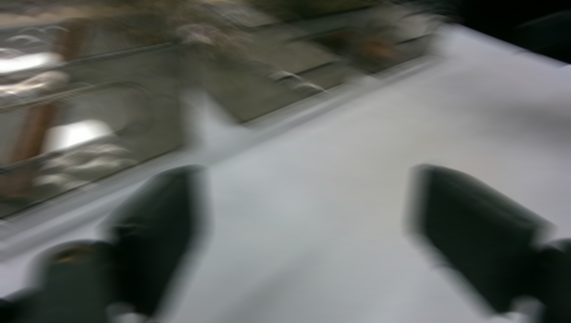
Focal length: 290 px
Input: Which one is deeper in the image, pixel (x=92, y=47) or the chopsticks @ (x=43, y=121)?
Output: pixel (x=92, y=47)
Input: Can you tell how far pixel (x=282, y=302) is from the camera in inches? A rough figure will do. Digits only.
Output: 6
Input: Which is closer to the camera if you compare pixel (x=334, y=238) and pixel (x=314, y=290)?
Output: pixel (x=314, y=290)
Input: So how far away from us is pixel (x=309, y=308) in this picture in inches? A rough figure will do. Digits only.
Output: 6
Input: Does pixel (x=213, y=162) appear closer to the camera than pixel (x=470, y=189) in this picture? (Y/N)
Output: N
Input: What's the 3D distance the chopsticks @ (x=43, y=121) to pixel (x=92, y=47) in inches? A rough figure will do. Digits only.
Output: 5
